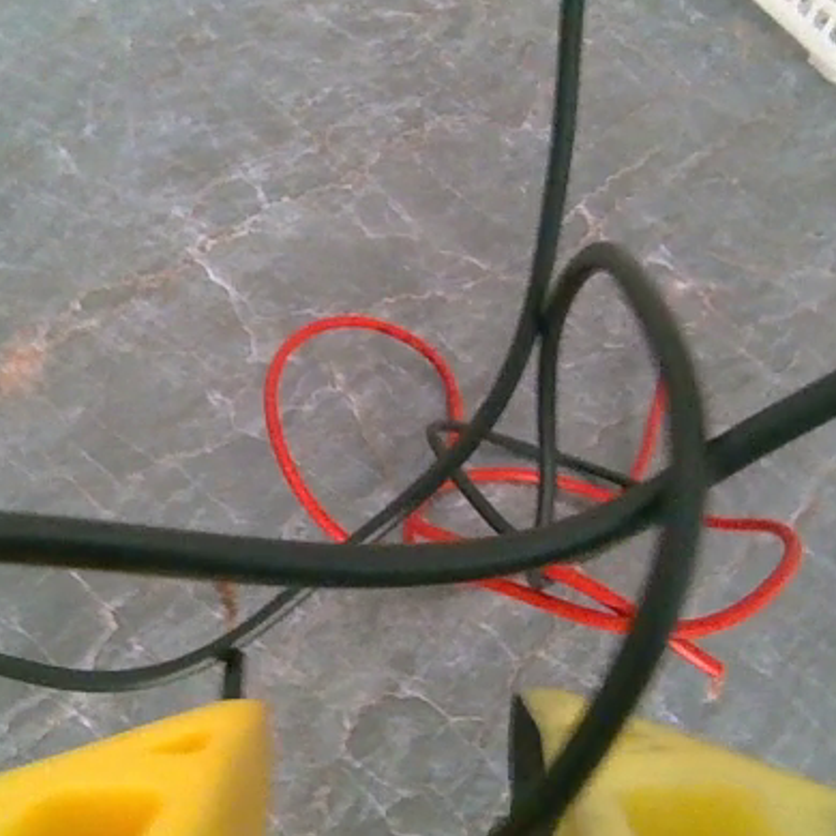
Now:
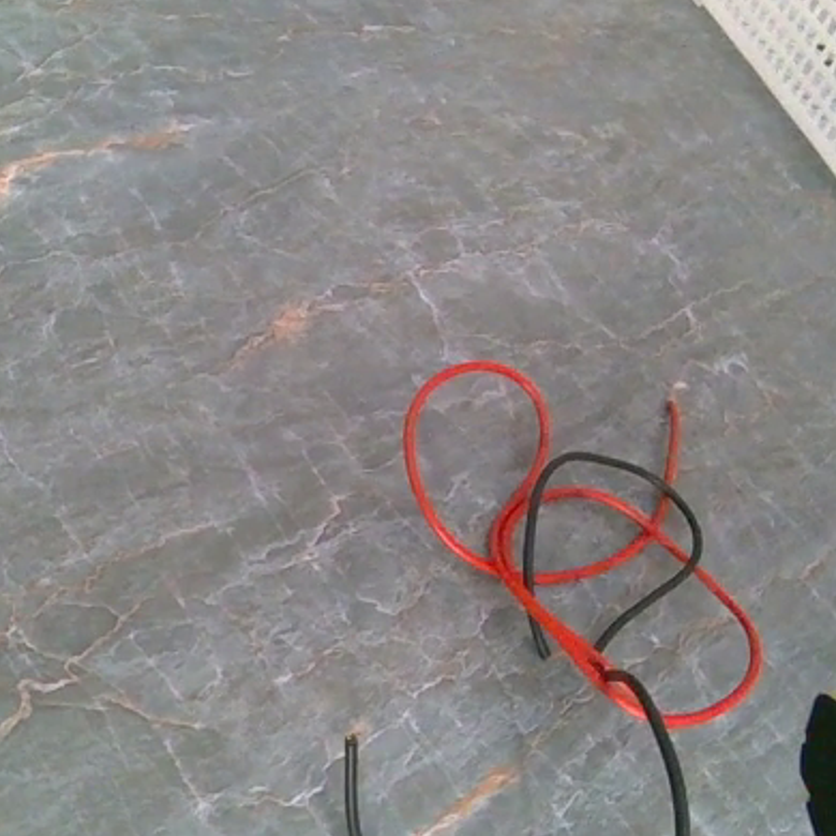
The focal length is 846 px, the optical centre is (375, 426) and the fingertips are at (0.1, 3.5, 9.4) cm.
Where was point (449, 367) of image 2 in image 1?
[260, 368]
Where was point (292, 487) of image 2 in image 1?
[41, 609]
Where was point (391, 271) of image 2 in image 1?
[164, 253]
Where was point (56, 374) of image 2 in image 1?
out of view
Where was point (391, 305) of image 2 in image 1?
[168, 301]
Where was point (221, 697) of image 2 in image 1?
out of view
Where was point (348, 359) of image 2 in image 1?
[111, 394]
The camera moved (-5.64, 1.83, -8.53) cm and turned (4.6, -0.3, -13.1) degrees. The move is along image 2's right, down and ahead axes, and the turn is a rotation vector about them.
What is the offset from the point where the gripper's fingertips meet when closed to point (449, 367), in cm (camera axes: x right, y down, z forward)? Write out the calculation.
Match in image 1: (260, 368)
Lens distortion: small
With the camera's turn undone = (260, 368) rotated by (-4.6, 0.3, 13.1) degrees = (273, 412)
Disparity in x = 273 - 449 = -176 px
Pixels from centre = 273 - 375 = -102 px
Depth = (focal length × move right - pixels from centre × move ahead) / disparity = (846 × (-5.64) - (-102) × (-8.53)) / (-176) = (-4771.44 - 870.06) / (-176) = -5641.5 / (-176) = 32.1 cm
Right of the camera = (x - centre x) × depth / focal length = (449 - 375) × 32.1 / 846 = 2.8 cm
Down from the camera = (y - centre y) × depth / focal length = (367 - 426) × 32.1 / 846 = -2.2 cm
From the fingertips = (right, down, depth) - fingertips = (2.8, -2.2, 32.1) - (0.1, 3.5, 9.4) = (2.7, -5.7, 22.7) cm
Between the fingers? no
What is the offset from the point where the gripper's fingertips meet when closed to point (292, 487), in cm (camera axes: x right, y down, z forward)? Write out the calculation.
Match in image 1: (41, 609)
Lens distortion: small
With the camera's turn undone = (41, 609) rotated by (-4.6, 0.3, 13.1) degrees = (-1, 598)
Disparity in x = -1 - 292 = -293 px
Pixels from centre = -1 - 375 = -376 px
Depth = (focal length × move right - pixels from centre × move ahead) / disparity = (846 × (-5.64) - (-376) × (-8.53)) / (-293) = (-4771.44 - 3207.28) / (-293) = -7978.72 / (-293) = 27.2 cm
Right of the camera = (x - centre x) × depth / focal length = (292 - 375) × 27.2 / 846 = -2.7 cm
Down from the camera = (y - centre y) × depth / focal length = (487 - 426) × 27.2 / 846 = 2.0 cm
From the fingertips = (right, down, depth) - fingertips = (-2.7, 2.0, 27.2) - (0.1, 3.5, 9.4) = (-2.8, -1.5, 17.8) cm
Between the fingers? no
